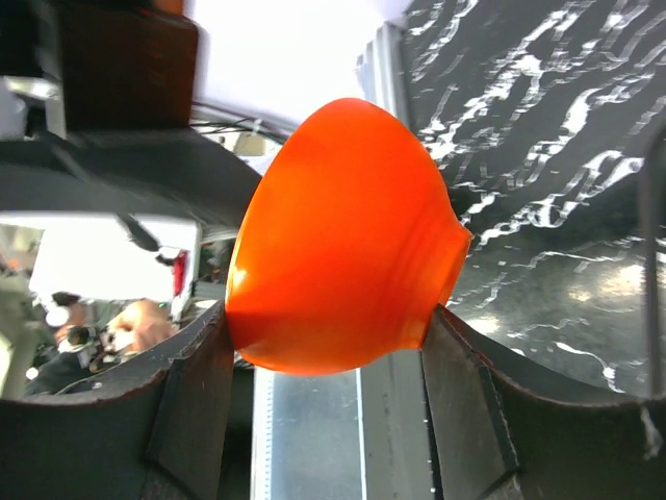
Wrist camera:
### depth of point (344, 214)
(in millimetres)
The camera is 118 mm from point (344, 214).

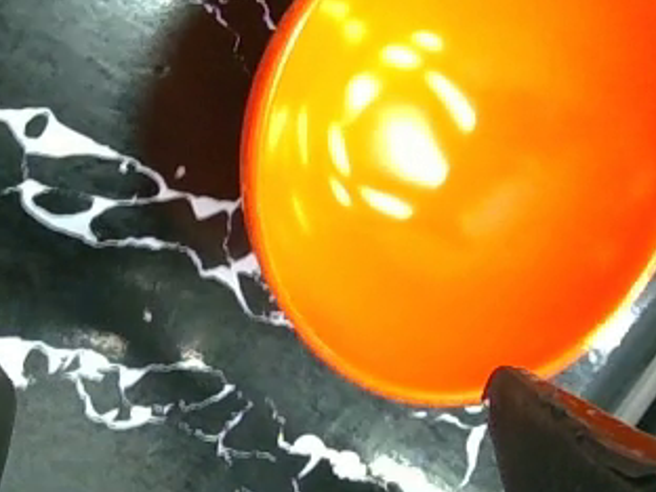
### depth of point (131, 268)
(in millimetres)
The camera is 211 mm from point (131, 268).

